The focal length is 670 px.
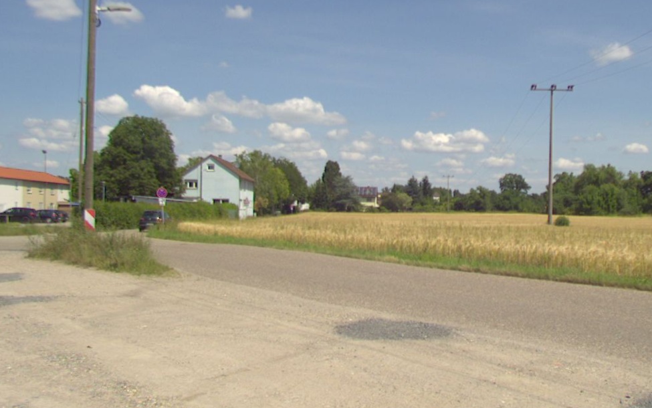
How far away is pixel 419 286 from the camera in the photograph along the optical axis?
11.5 meters

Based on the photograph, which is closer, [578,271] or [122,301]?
[122,301]

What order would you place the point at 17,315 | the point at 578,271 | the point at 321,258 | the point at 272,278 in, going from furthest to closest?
the point at 321,258 > the point at 272,278 > the point at 578,271 > the point at 17,315

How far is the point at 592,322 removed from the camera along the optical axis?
7.82 m

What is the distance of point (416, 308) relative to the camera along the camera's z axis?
30.5 feet

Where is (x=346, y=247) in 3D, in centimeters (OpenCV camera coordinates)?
(72, 137, 2147)

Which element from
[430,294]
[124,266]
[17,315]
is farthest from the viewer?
[124,266]

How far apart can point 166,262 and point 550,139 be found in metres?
48.4

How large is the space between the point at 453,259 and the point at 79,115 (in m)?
40.3

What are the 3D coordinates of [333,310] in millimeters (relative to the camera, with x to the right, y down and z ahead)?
(120, 1441, 9308)

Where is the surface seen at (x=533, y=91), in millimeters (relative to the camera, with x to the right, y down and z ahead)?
(18851, -9968, 58975)

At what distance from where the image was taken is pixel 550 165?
192ft

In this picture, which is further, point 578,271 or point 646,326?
point 578,271

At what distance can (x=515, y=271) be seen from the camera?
13.3 m

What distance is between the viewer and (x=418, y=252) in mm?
18157

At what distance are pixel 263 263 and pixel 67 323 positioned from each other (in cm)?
770

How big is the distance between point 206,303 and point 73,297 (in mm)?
2360

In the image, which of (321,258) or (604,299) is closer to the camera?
(604,299)

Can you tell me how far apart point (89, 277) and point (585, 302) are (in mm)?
9891

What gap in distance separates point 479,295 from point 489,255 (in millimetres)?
5958

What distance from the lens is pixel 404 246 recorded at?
18.8 m

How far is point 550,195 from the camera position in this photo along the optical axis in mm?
58502

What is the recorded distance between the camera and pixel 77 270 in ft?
51.8
